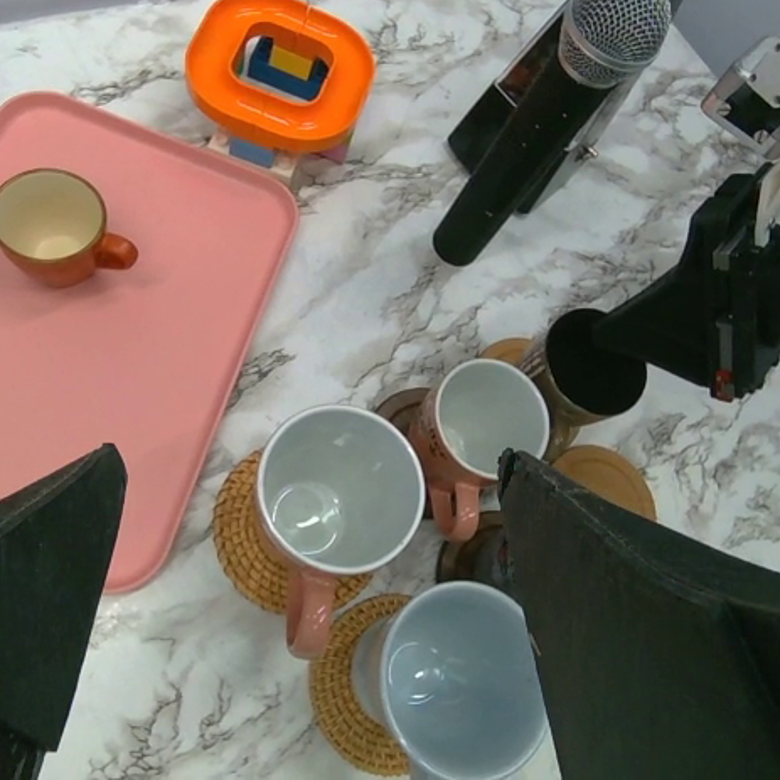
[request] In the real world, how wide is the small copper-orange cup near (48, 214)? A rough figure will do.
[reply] Something like 6 cm.
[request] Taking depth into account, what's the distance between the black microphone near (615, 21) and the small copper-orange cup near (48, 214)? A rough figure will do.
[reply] That's roughly 32 cm.
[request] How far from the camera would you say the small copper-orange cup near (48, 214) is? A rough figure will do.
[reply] I'd estimate 39 cm.
